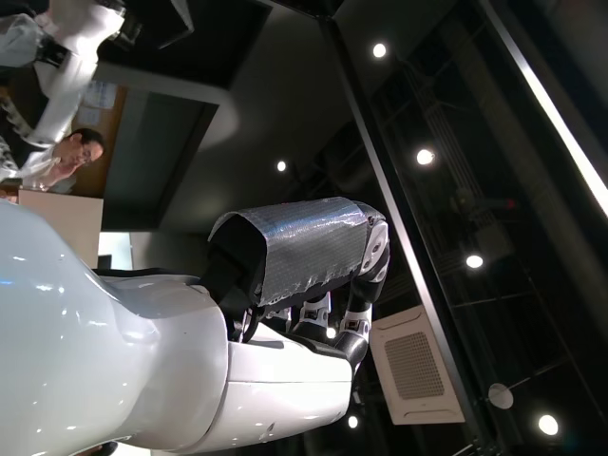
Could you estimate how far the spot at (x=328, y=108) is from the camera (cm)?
roughly 385.6 cm
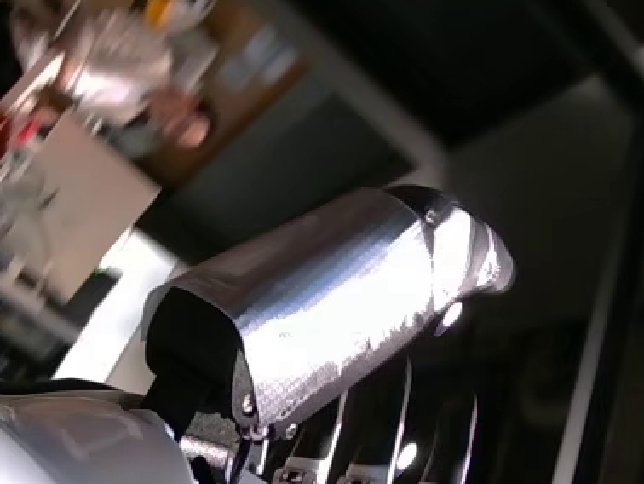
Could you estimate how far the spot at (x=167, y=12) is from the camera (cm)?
roughly 366.2 cm
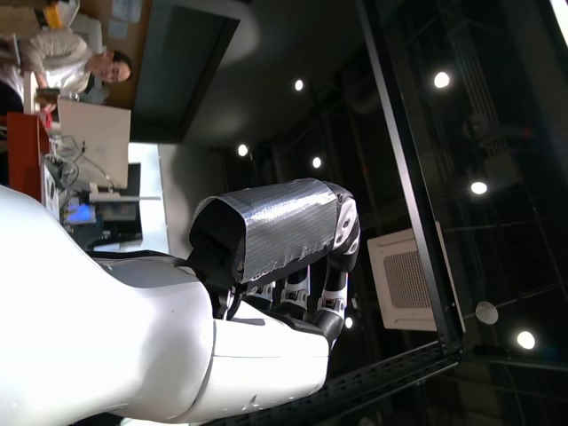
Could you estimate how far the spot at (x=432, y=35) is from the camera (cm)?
roughly 320.5 cm
